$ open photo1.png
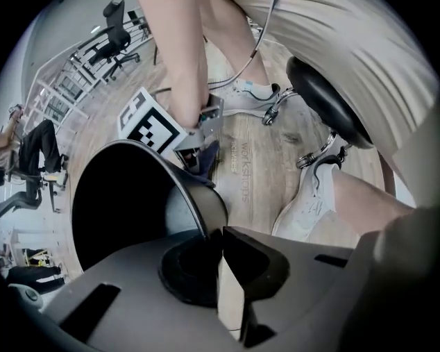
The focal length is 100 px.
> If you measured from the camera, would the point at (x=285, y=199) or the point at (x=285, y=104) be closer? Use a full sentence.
Between the point at (x=285, y=199) and the point at (x=285, y=104), the one more in the foreground is the point at (x=285, y=199).
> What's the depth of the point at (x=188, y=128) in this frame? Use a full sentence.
Relative to the camera, the point at (x=188, y=128) sits at a depth of 149 mm.
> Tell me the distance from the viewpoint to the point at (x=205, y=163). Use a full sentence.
The point at (x=205, y=163) lies at roughly 275 mm from the camera.
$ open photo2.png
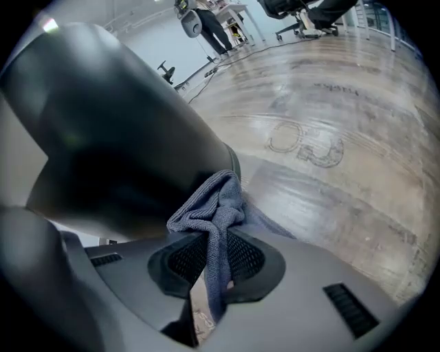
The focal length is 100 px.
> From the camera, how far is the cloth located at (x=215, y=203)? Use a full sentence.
Measured from the camera, the cloth located at (x=215, y=203) is 105 mm away.
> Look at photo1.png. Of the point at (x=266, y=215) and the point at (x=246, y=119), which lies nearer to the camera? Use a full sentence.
Of the point at (x=266, y=215) and the point at (x=246, y=119), nearest the camera position is the point at (x=266, y=215).
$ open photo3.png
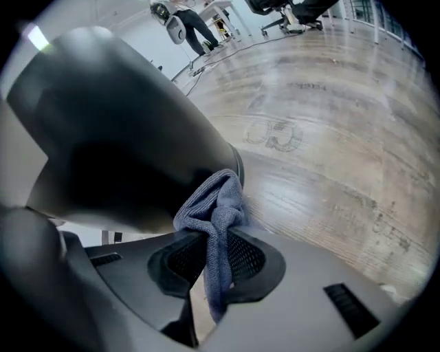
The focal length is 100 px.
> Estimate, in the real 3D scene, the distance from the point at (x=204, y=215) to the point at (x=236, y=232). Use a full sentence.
The estimated distance from the point at (x=236, y=232) to the point at (x=204, y=215) is 36 mm.
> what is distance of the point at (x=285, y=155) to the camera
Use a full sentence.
Looking through the camera, the point at (x=285, y=155) is about 152 mm away.
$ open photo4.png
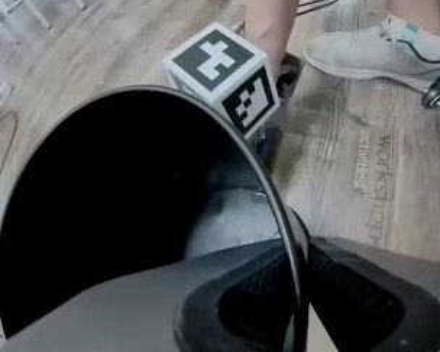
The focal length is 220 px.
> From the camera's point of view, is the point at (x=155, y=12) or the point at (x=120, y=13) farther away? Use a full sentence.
Between the point at (x=120, y=13) and the point at (x=155, y=12), the object deeper in the scene is the point at (x=120, y=13).
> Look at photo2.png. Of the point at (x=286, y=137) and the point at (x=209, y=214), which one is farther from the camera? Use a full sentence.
Ranking the point at (x=209, y=214) and the point at (x=286, y=137) by depth, the farther comes out as the point at (x=286, y=137).
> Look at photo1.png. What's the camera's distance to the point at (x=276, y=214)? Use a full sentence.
The estimated depth of the point at (x=276, y=214) from the camera is 279 mm.
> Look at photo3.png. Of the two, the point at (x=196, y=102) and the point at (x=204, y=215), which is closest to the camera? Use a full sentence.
Of the point at (x=196, y=102) and the point at (x=204, y=215), the lower depth value goes to the point at (x=204, y=215).
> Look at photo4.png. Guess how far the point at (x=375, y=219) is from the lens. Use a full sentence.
Relative to the camera, the point at (x=375, y=219) sits at a depth of 263 mm.
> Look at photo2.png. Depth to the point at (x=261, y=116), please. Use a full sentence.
Looking through the camera, the point at (x=261, y=116) is about 183 mm away.
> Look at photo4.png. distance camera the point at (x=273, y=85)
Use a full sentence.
From the lens, the point at (x=273, y=85) is about 188 mm away.
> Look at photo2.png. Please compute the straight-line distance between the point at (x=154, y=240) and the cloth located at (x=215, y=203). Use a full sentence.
The straight-line distance between the point at (x=154, y=240) and the cloth located at (x=215, y=203) is 64 mm.
